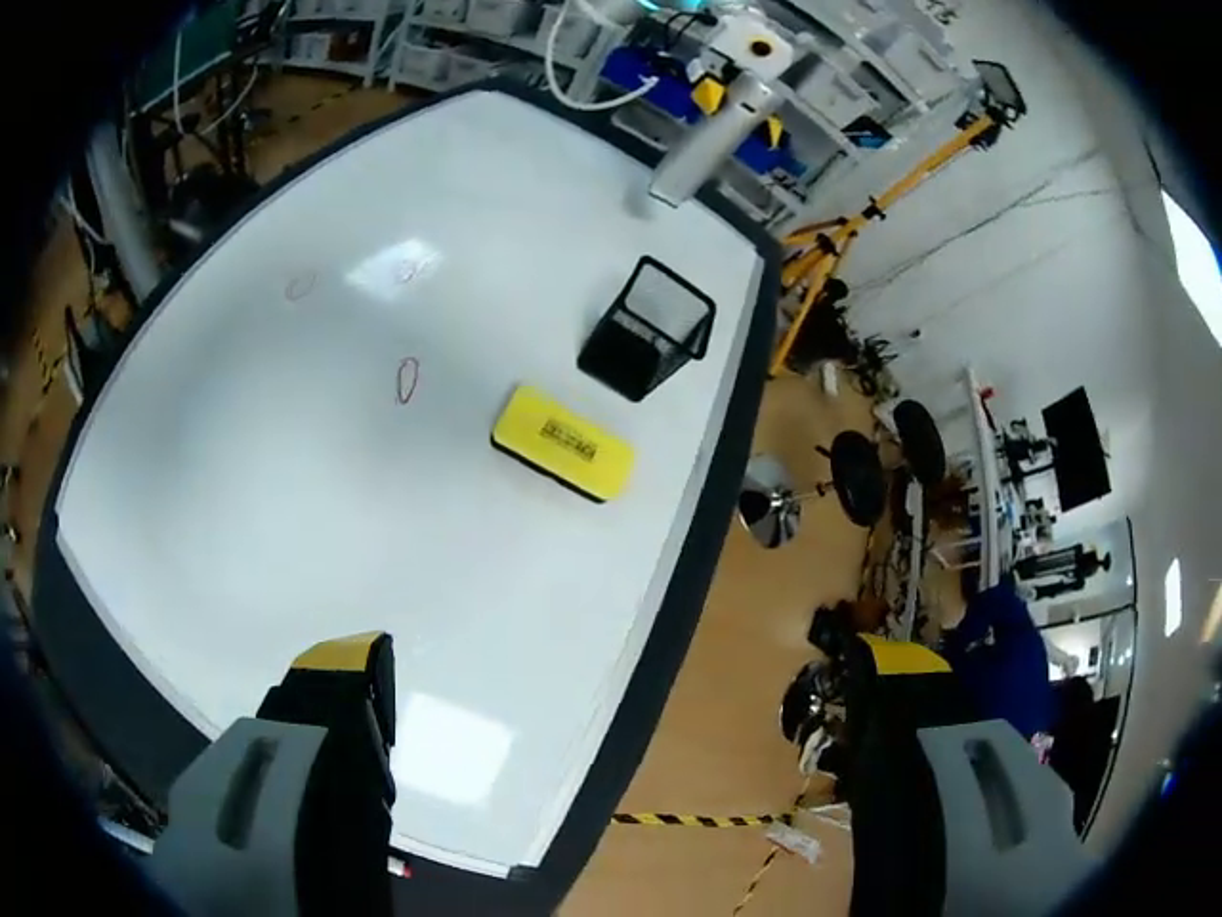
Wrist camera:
[INFO] the yellow eraser at (x=537, y=428) grasp width: 5.4 cm
[INFO] lens-to-yellow eraser at (x=537, y=428) distance: 29.8 cm
[INFO] the yellow eraser at (x=537, y=428) size along longest axis: 11.0 cm
